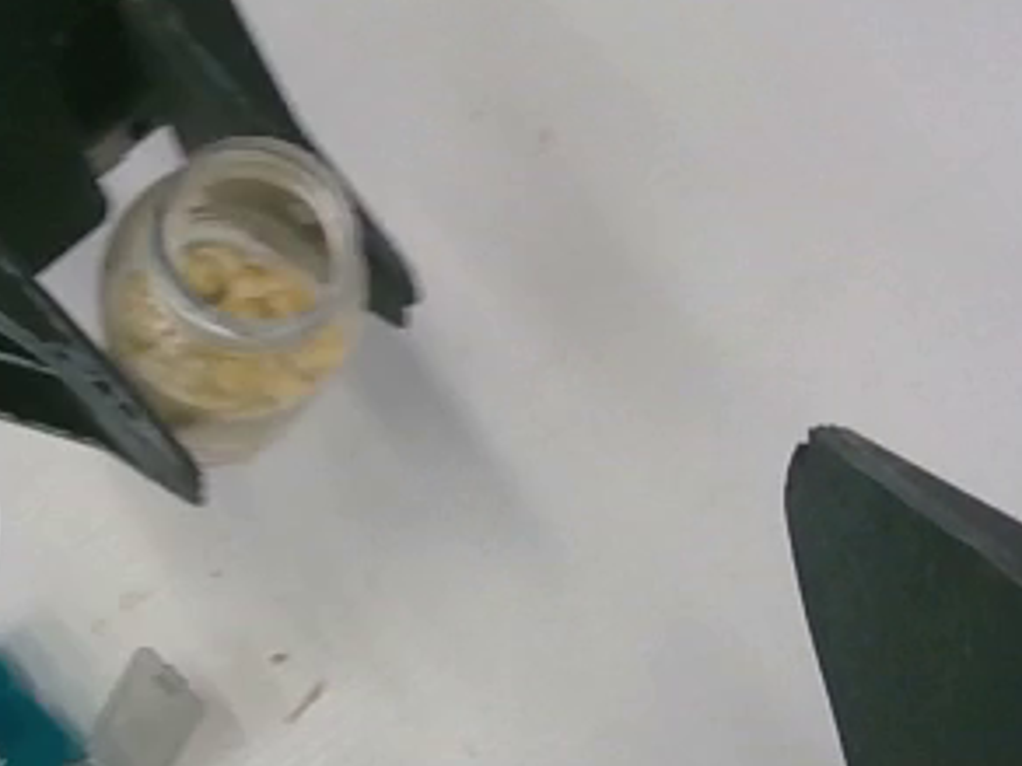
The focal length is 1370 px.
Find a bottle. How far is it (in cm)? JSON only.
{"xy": [232, 267], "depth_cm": 24.8}
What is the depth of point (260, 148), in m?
0.25
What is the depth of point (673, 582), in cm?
40.9
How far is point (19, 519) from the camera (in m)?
0.46
